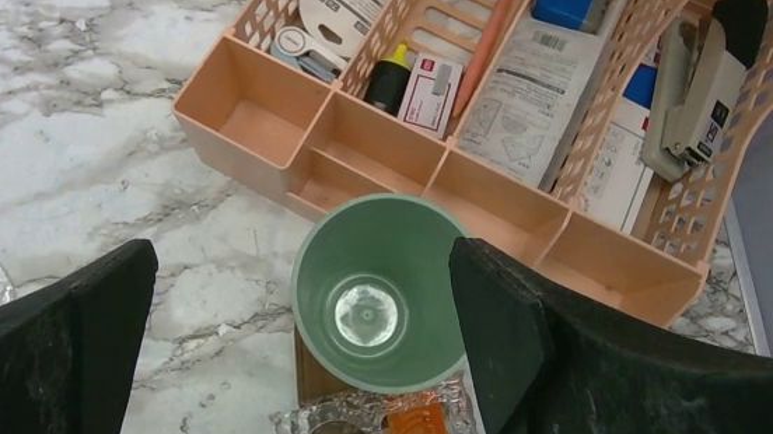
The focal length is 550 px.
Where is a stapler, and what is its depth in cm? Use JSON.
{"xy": [709, 58], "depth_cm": 38.6}
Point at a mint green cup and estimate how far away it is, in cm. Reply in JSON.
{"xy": [375, 317], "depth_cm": 36.2}
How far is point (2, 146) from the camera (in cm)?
42.3
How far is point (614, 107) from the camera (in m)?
0.35
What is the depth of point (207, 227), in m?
0.41
